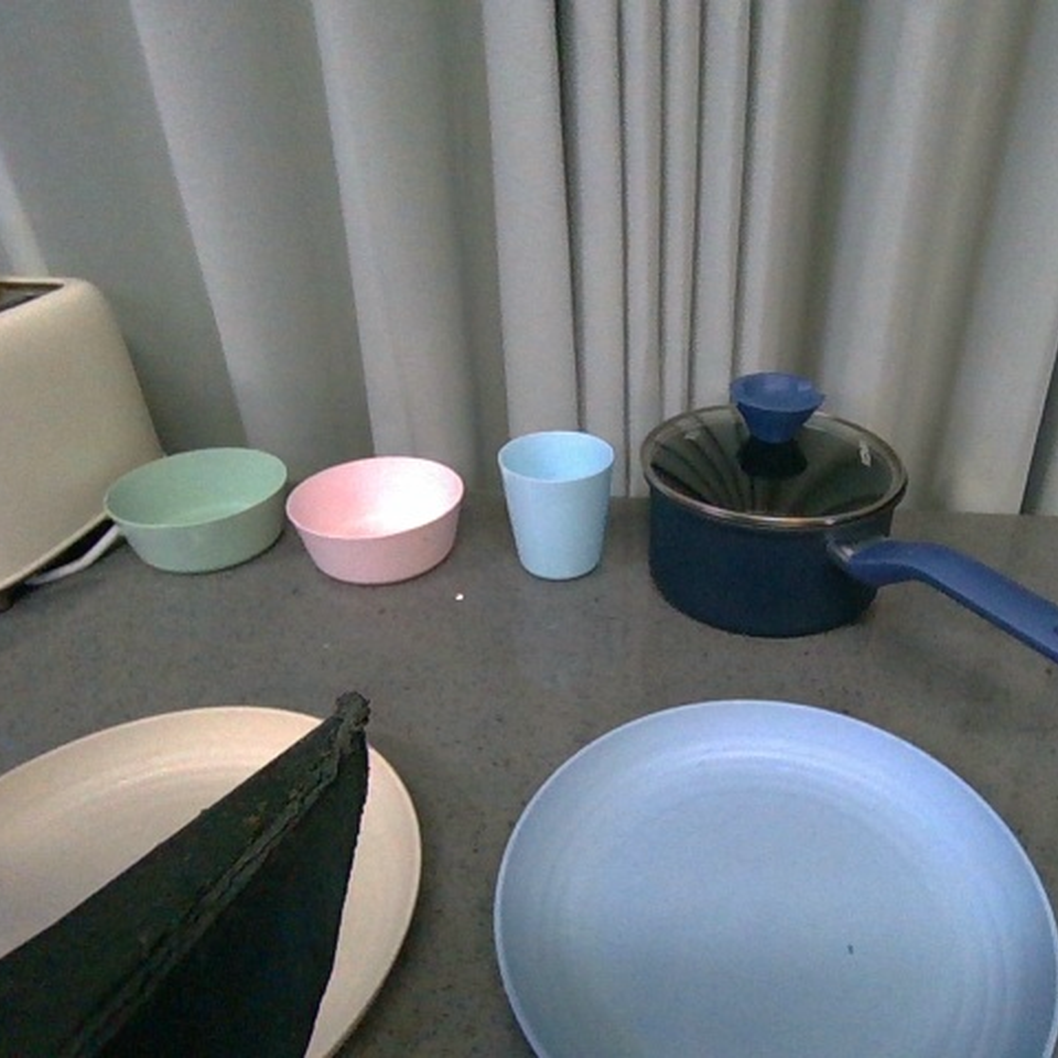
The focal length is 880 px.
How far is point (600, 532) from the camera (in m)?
0.61
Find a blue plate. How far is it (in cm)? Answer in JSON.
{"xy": [779, 893], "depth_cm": 38.2}
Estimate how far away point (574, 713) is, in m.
0.49
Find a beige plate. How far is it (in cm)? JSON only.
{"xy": [98, 781], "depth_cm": 41.6}
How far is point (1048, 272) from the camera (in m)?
0.59
